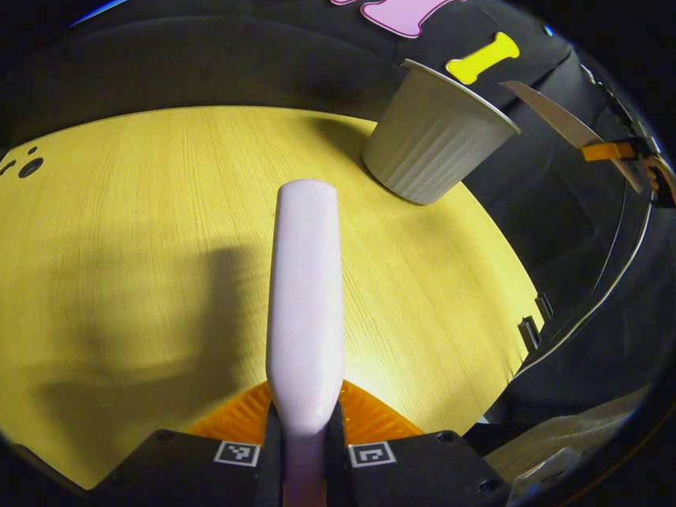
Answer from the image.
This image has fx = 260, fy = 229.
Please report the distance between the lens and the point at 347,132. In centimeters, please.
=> 43.2 cm
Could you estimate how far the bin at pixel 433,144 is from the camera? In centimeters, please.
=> 30.4 cm
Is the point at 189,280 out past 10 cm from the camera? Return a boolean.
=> True
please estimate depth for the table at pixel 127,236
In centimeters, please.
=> 16.5 cm
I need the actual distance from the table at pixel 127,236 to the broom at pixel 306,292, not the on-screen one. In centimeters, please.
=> 17.8 cm
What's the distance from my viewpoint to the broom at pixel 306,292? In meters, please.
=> 0.114 m
